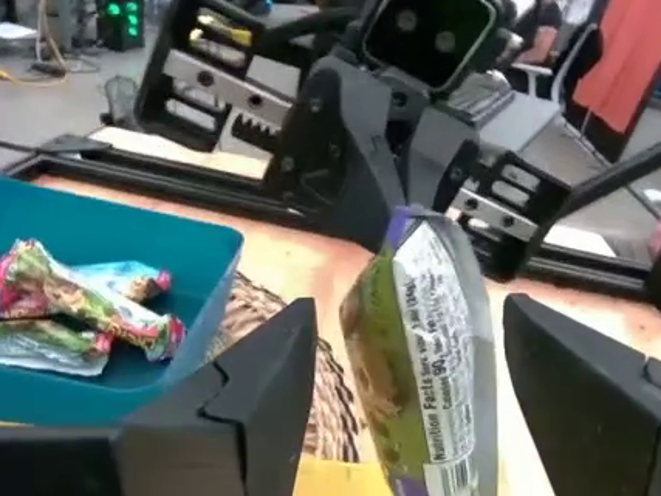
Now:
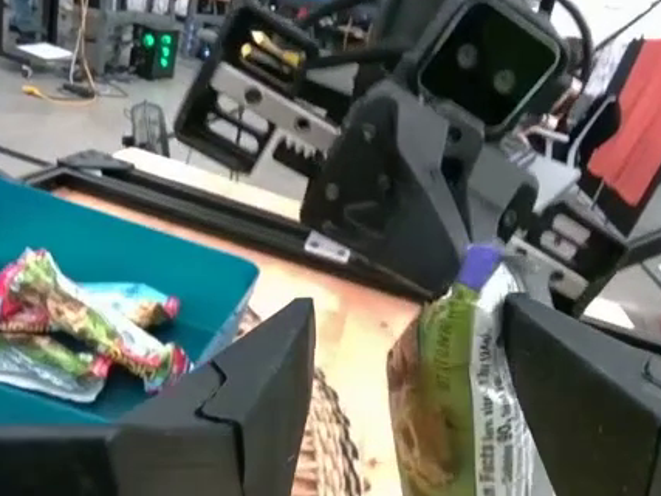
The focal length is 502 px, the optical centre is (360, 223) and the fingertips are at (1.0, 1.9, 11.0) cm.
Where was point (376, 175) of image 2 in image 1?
[327, 145]
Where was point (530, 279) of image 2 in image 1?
[455, 234]
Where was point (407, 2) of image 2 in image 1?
out of view
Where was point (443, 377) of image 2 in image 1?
[380, 324]
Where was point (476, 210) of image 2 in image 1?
[416, 171]
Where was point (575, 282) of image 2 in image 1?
[525, 226]
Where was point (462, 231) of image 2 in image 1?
[399, 194]
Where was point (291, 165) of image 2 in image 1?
[250, 140]
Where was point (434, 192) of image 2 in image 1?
[374, 159]
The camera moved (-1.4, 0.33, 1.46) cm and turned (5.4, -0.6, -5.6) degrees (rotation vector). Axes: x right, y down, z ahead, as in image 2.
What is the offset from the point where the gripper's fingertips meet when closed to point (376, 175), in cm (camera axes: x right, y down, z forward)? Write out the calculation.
In image 1: (327, 145)
Lens distortion: small
Without the rotation = (327, 145) rotated by (-5.4, 0.6, 5.6) degrees = (338, 190)
Shift in x = 338 − 376 = -38 px
Pixels from centre = 338 − 360 = -22 px
Depth = (focal length × move right − pixels from centre × move ahead) / shift = (502 × (-1.4) − (-22) × 1.46) / (-38) = (-702.8 − (-32.12)) / (-38) = -670.68 / (-38) = 17.6 cm
Right of the camera = (x − centre x) × depth / focal length = (376 − 360) × 17.6 / 502 = 0.6 cm
Down from the camera = (y − centre y) × depth / focal length = (175 − 223) × 17.6 / 502 = -1.7 cm
Offset = (right, down, depth) − fingertips = (0.6, -1.7, 17.6) − (1.0, 1.9, 11.0) = (-0.4, -3.6, 6.6) cm
Between the fingers? no
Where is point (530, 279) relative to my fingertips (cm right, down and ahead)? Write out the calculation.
In image 1: (455, 234)
Lens distortion: small
Without the rotation = (455, 234) rotated by (-5.4, 0.6, 5.6) degrees = (457, 291)
Shift in x = 457 − 530 = -73 px
Pixels from centre = 457 − 360 = 97 px
Depth = (focal length × move right − pixels from centre × move ahead) / shift = (502 × (-1.4) − 97 × 1.46) / (-73) = (-702.8 − 141.62) / (-73) = -844.42 / (-73) = 11.6 cm
Right of the camera = (x − centre x) × depth / focal length = (530 − 360) × 11.6 / 502 = 3.9 cm
Down from the camera = (y − centre y) × depth / focal length = (279 − 223) × 11.6 / 502 = 1.3 cm
Offset = (right, down, depth) − fingertips = (3.9, 1.3, 11.6) − (1.0, 1.9, 11.0) = (2.9, -0.6, 0.6) cm
Between the fingers? maybe
